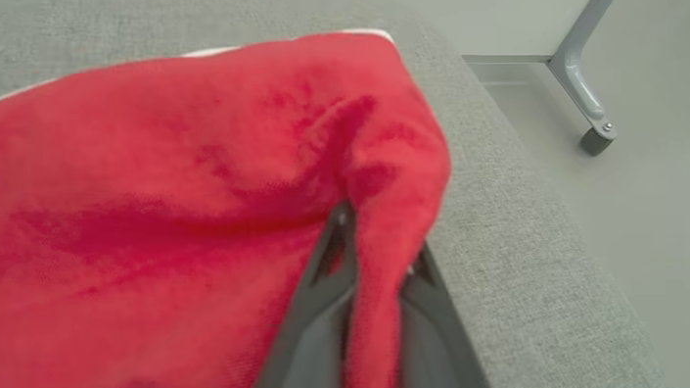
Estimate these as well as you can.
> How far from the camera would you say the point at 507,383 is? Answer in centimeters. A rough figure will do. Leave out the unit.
19
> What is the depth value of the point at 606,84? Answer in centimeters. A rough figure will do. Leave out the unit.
97
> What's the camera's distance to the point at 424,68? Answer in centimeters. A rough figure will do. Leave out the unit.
32
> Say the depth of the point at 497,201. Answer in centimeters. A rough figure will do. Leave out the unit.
25
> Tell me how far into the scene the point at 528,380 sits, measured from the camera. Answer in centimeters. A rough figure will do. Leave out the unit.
19
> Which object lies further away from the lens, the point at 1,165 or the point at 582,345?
point at 582,345
